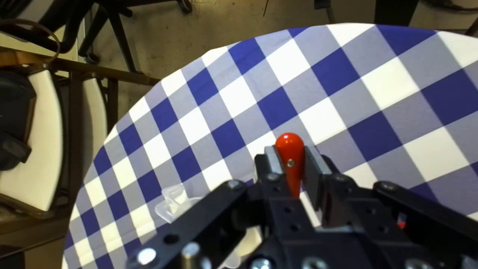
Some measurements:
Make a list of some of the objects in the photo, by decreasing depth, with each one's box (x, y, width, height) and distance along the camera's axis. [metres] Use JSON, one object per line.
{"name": "wooden chair", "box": [0, 47, 159, 221], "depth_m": 0.985}
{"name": "black bag", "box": [0, 71, 36, 100], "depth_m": 0.843}

